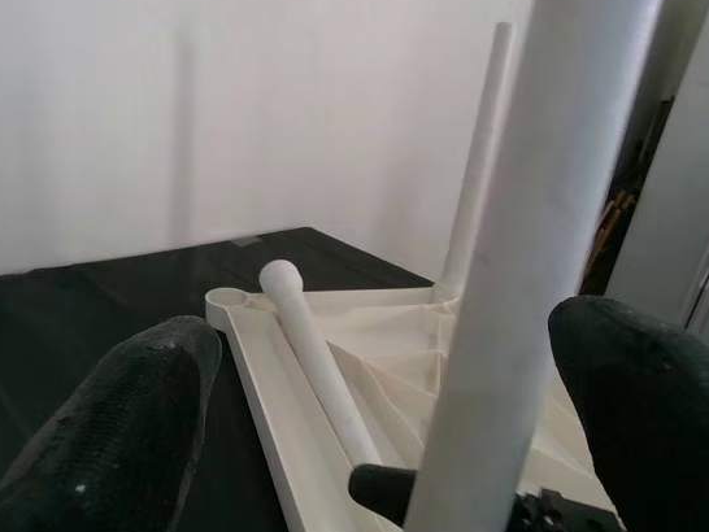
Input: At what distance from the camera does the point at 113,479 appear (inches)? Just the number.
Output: 2.4
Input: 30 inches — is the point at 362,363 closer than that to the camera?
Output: Yes.
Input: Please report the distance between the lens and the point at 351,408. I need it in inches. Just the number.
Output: 17.8
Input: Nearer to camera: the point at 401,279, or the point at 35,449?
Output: point at 35,449
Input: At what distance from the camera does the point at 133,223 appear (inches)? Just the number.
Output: 29.0
